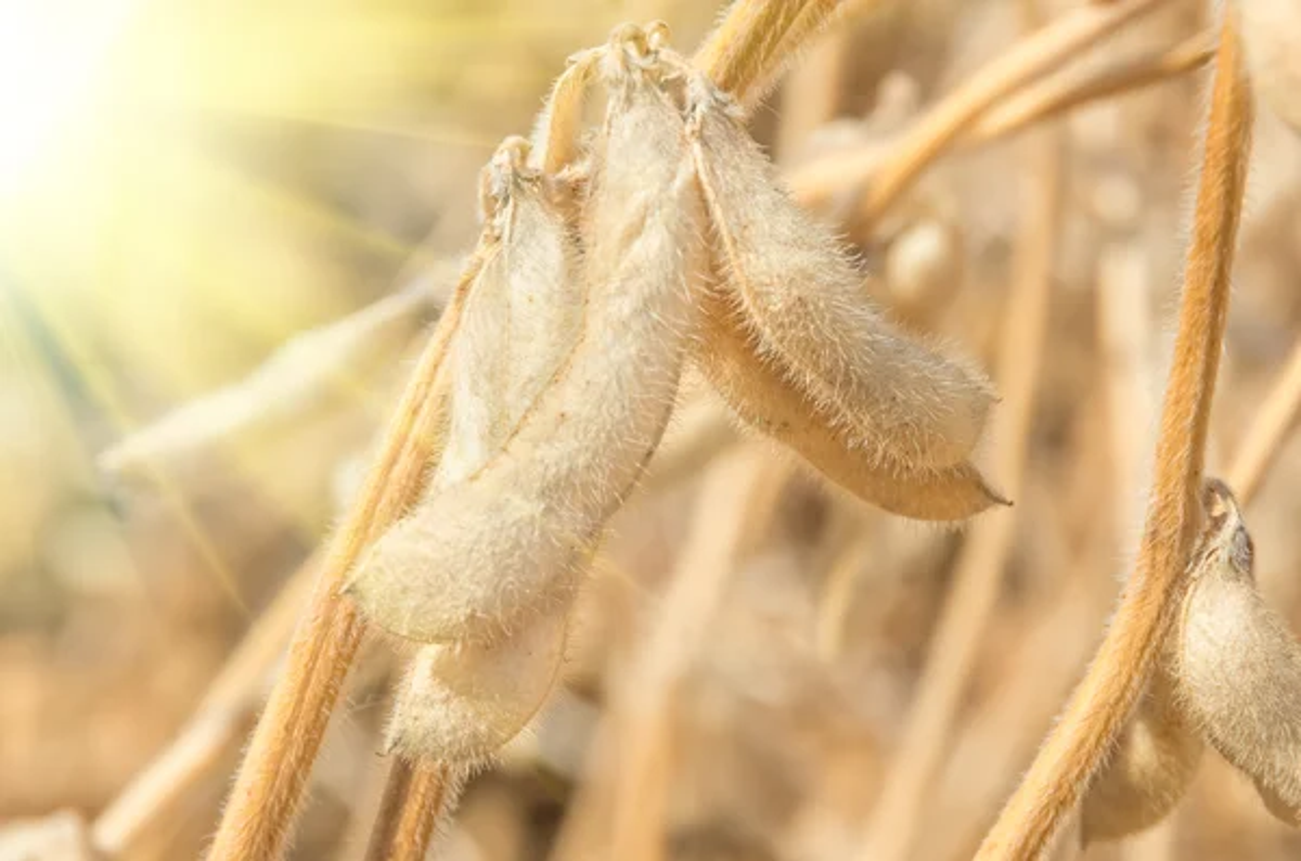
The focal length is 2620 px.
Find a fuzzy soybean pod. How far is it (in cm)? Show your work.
Pixel: (480, 423)
Opposite edges: (462, 762), (527, 146)
Size in the image = √((527 − 462)² + (762 − 146)²) = 619 px
True size ≈ 4.8 cm
Distance = focal length × true size ÷ size in the image = 2620 × 4.8 ÷ 619 = 20.3 cm
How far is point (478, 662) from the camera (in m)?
0.20
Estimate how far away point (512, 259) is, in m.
0.21
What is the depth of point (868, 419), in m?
0.21
